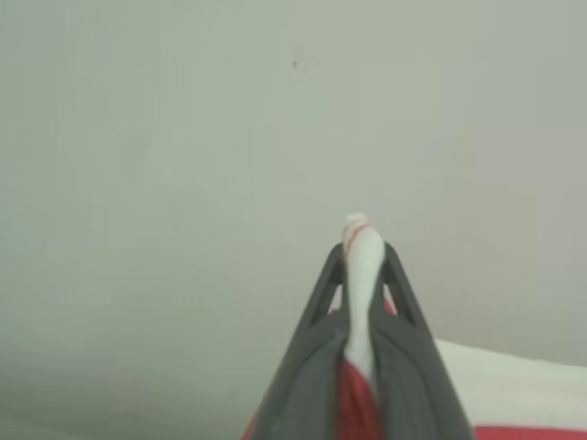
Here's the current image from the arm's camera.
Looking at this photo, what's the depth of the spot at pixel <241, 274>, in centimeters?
Approximately 38.6 centimeters
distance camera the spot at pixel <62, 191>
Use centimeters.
Approximately 36.6 centimeters
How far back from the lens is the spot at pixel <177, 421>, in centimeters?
Approximately 44.2 centimeters
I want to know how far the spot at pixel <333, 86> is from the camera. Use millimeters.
Approximately 330 millimeters
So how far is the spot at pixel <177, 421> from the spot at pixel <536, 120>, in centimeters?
Approximately 40.4 centimeters
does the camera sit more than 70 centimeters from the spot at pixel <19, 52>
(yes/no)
No
